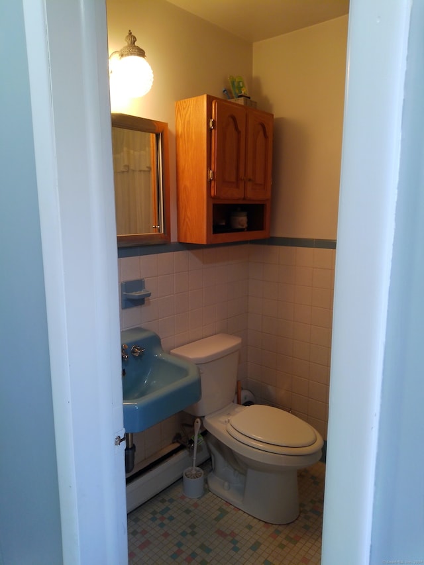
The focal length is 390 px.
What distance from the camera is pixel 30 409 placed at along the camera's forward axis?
869mm

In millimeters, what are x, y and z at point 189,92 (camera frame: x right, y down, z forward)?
(-112, -933, 1918)

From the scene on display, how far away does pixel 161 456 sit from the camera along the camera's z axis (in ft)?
6.66

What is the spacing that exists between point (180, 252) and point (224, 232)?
0.26 m

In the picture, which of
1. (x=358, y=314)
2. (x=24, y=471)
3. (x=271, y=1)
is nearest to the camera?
(x=358, y=314)

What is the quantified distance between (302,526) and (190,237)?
4.78 ft

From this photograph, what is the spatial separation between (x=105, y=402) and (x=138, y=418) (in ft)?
2.09

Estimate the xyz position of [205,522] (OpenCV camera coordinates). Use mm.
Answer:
(-33, 1125, 1828)

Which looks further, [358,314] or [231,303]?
[231,303]

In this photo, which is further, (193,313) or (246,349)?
(246,349)

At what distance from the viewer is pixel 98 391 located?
82 centimetres

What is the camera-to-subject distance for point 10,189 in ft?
2.63

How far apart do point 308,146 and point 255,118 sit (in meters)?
0.34

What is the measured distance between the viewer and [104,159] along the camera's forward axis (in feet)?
2.51

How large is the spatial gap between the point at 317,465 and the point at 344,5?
2.38m

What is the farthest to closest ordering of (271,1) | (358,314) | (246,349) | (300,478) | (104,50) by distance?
(246,349)
(300,478)
(271,1)
(104,50)
(358,314)

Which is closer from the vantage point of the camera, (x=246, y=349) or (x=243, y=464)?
(x=243, y=464)

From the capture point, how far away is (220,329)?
231 cm

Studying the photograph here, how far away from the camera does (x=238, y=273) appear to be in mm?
2404

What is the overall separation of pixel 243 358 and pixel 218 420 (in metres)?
0.63

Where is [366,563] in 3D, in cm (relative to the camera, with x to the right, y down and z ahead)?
(16, 29, 40)

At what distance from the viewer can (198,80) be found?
1.95m

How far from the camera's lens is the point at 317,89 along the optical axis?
2049 mm
